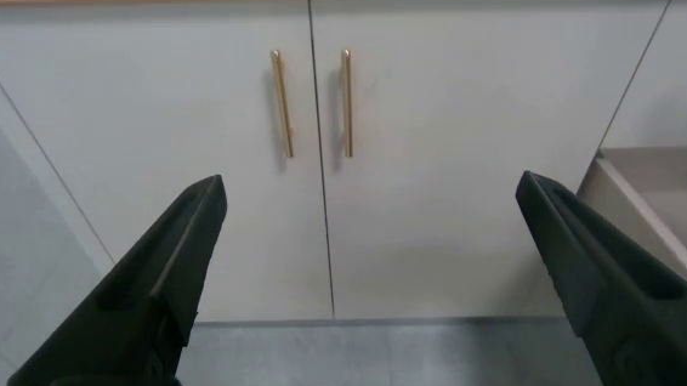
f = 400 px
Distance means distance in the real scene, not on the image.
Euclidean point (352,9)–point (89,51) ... 0.30 metres.
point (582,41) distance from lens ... 0.44 metres.
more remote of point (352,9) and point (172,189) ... Point (172,189).
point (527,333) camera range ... 0.86 metres.
